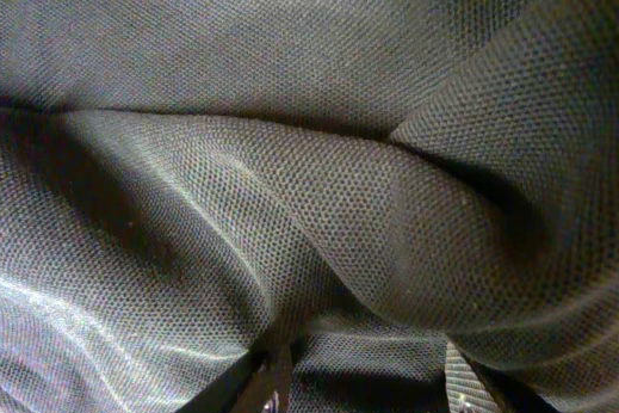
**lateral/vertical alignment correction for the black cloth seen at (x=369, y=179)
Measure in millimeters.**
right 1 millimetre, up 46 millimetres

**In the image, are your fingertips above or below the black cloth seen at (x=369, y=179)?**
below

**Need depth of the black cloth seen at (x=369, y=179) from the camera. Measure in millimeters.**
about 76 millimetres

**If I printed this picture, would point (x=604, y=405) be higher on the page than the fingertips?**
no

